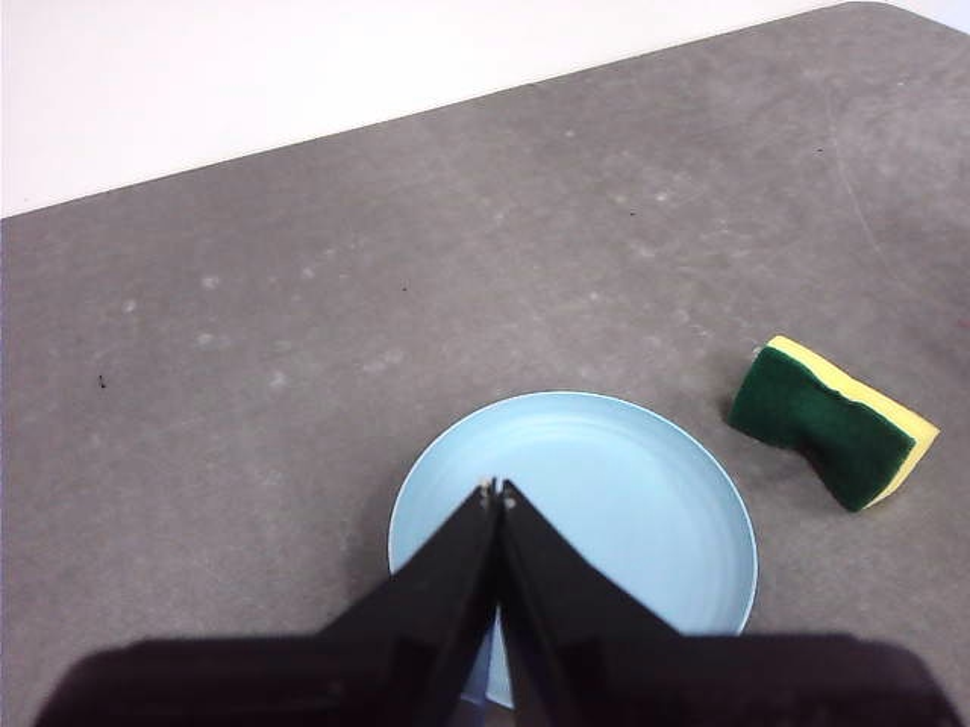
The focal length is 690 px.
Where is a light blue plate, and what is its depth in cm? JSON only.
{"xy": [631, 491], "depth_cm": 42.4}
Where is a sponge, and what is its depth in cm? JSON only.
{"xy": [864, 443], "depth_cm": 39.1}
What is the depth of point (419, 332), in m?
0.542
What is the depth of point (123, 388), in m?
0.508
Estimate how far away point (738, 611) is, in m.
0.355
